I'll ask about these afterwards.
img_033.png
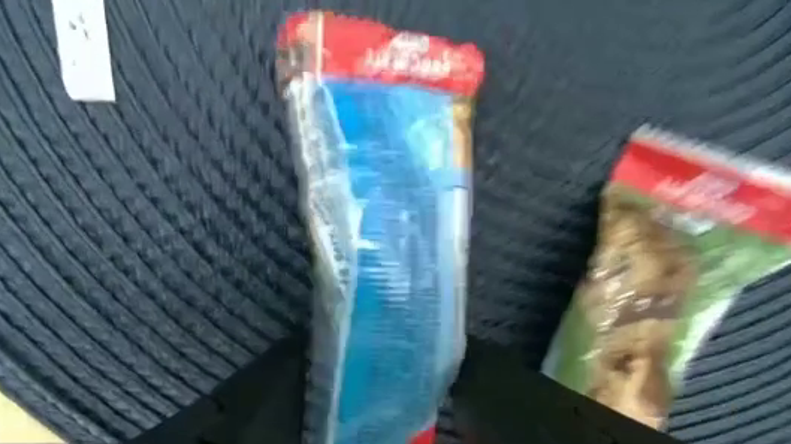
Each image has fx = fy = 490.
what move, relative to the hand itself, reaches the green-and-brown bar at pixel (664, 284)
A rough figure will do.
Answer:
Right: 6 cm, up: 2 cm and forward: 0 cm
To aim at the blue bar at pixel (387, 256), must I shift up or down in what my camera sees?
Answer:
Up
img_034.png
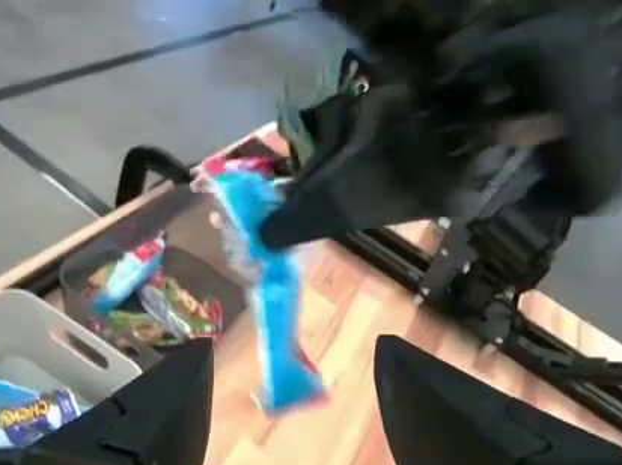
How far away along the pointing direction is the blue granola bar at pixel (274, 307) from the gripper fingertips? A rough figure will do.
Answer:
Around 8 cm
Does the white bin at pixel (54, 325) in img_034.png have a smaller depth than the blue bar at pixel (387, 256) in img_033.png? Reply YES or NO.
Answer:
NO
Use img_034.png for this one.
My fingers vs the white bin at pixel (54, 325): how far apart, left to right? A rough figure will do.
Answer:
Left: 16 cm
